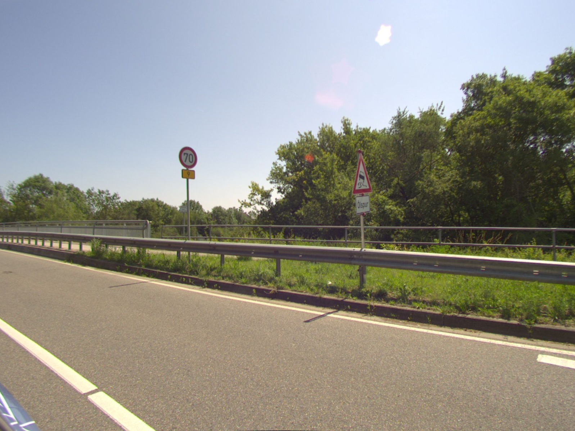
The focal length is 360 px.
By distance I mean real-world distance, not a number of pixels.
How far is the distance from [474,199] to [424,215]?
9.50ft

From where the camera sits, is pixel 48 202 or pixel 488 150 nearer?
pixel 488 150

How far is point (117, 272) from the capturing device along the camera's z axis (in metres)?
10.8

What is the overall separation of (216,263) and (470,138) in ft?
52.6

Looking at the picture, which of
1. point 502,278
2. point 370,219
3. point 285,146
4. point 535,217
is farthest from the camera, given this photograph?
point 285,146

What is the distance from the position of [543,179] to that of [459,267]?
17403 millimetres

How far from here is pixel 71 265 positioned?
1239cm

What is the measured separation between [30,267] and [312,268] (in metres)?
9.94

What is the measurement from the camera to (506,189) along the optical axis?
64.8 feet

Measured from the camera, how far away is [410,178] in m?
21.2

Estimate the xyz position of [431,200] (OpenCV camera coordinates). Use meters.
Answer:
(7.58, -0.77, 18.98)

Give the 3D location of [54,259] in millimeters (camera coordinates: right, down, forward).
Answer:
(-9681, 1762, 14783)

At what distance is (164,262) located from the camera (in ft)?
33.1

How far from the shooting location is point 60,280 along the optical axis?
927cm

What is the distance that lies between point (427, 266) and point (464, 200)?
15206 millimetres

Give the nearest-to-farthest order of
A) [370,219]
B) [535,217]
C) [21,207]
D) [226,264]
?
[226,264]
[535,217]
[370,219]
[21,207]

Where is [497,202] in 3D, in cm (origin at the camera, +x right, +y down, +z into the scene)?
(1141, -69, 1961)

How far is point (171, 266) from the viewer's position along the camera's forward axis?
952cm

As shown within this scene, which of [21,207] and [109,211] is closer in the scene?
[21,207]

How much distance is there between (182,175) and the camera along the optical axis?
960cm

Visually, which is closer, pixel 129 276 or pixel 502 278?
pixel 502 278

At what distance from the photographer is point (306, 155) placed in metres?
27.3

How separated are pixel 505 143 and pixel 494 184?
92.6 inches
